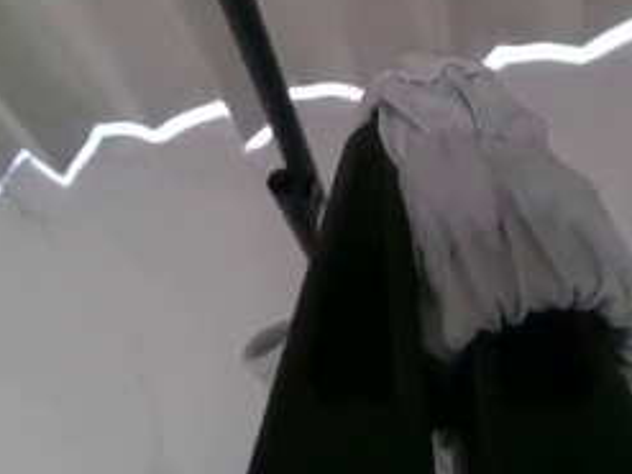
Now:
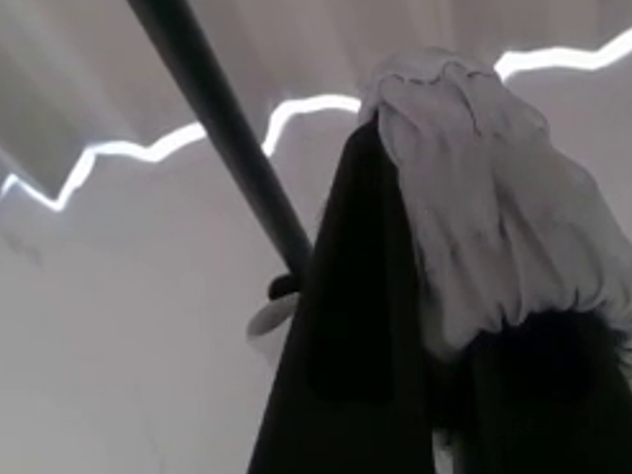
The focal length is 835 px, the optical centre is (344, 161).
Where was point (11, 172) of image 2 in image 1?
[23, 147]
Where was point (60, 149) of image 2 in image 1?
[71, 126]
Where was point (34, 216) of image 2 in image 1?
[44, 190]
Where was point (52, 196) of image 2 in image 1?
[61, 171]
